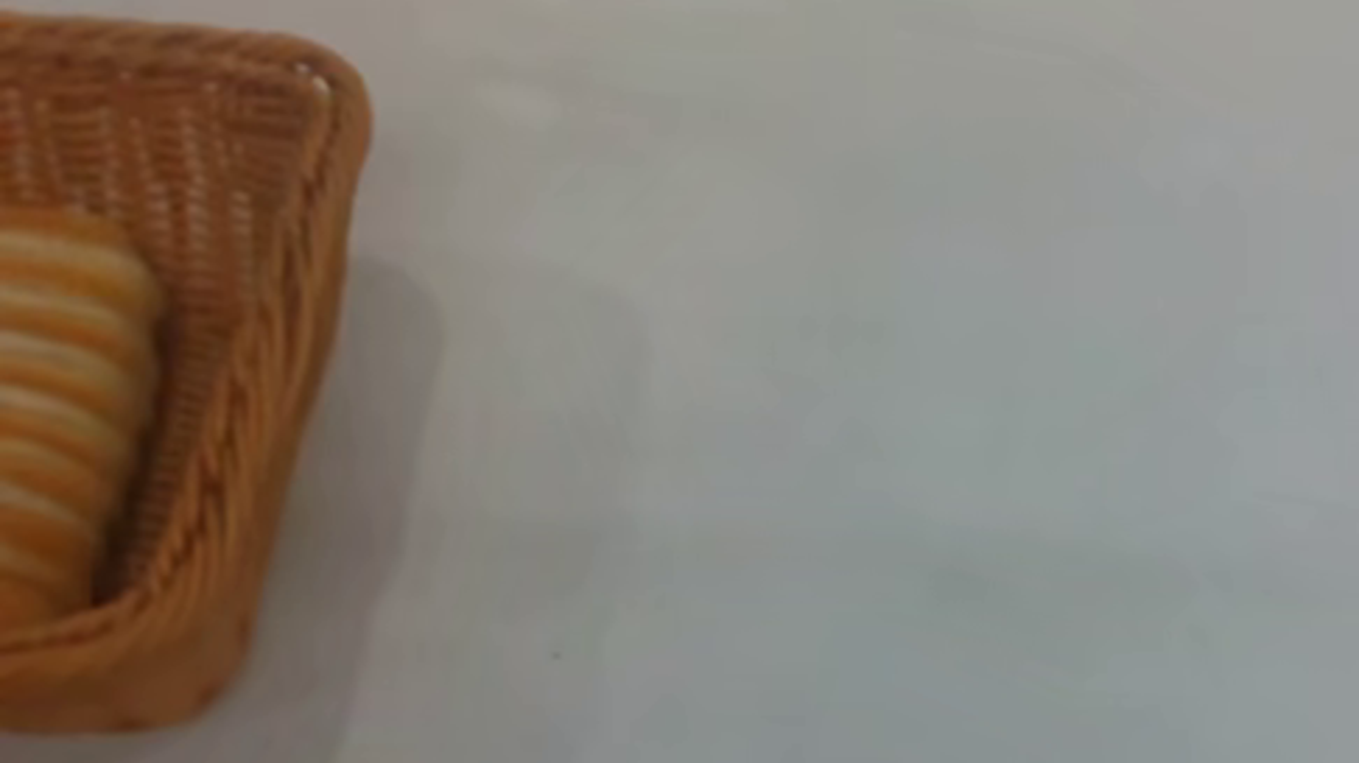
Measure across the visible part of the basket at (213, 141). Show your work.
Actual size ≈ 18.6 cm
Edge pixels: (185, 29), (185, 716)
Apparent size = 716 − 29 = 687 px
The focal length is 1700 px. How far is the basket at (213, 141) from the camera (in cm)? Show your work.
Depth = focal length × actual size ÷ apparent size = 1700 × 18.6 ÷ 687 = 46.0 cm
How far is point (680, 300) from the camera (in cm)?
53.6
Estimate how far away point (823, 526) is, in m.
0.498
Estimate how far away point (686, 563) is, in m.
0.488
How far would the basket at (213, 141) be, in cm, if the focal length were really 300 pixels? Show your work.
Depth = focal length × actual size ÷ apparent size = 300 × 18.6 ÷ 687 = 8.1 cm
